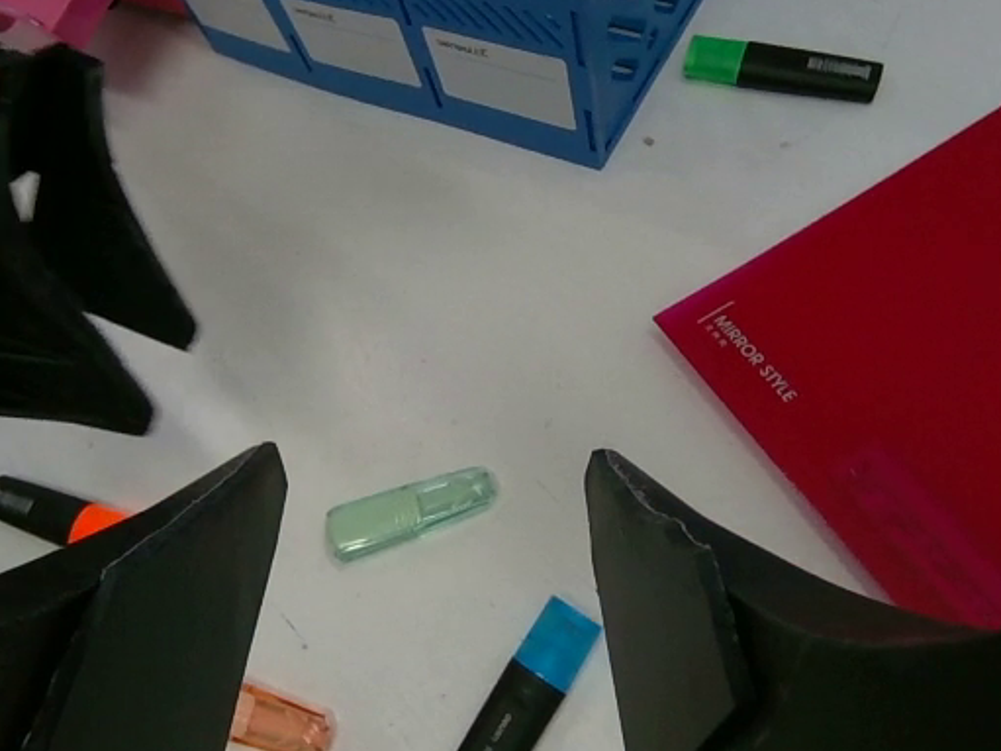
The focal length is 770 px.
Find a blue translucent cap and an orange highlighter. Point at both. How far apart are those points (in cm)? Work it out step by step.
Blue translucent cap: pixel (555, 650), depth ≈ 32.7 cm
Orange highlighter: pixel (273, 722), depth ≈ 34.4 cm
Offset across the image ≈ 13.1 cm
Depth offset = 34.4 − 32.7 = 1.7 cm
Straight-line distance = √(offset across the image² + depth offset²) = √(13.1² + 1.7²) = 13.2 cm
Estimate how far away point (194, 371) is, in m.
0.45
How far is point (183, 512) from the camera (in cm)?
10.7
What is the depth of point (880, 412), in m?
0.34
